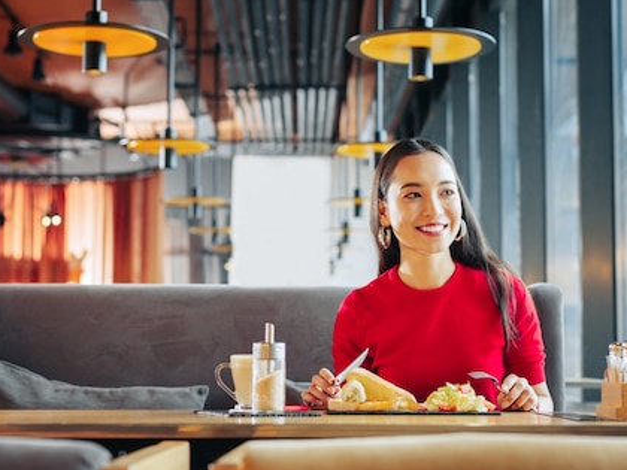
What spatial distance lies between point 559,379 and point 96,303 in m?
1.46

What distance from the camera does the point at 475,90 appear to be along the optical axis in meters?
8.07

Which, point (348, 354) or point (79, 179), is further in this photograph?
point (79, 179)

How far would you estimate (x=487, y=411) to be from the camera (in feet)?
6.83

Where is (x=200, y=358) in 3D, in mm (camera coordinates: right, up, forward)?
(-356, -392, 3383)

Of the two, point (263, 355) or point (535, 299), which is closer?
point (263, 355)

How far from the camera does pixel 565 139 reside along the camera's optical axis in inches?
218

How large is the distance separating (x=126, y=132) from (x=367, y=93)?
16.1 ft

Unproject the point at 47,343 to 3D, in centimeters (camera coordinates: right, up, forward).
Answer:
(-84, -34, 337)

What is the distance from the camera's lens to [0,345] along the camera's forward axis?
336 cm

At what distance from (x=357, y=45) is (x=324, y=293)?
0.96 m

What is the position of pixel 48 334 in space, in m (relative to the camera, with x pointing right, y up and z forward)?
(-0.83, -0.31, 3.38)

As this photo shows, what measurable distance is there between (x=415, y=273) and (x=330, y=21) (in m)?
6.61

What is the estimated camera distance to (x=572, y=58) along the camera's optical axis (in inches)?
214

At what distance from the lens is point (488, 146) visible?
7.13 meters

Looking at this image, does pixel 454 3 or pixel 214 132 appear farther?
pixel 214 132

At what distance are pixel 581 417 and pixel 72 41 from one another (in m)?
2.63

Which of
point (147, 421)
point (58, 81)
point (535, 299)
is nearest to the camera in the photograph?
point (147, 421)

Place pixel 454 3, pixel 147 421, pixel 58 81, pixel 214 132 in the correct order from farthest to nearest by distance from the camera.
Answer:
1. pixel 214 132
2. pixel 58 81
3. pixel 454 3
4. pixel 147 421

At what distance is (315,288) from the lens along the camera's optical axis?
348cm

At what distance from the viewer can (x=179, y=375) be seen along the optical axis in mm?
3367

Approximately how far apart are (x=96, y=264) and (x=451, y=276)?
16.3m

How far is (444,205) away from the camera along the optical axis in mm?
2543
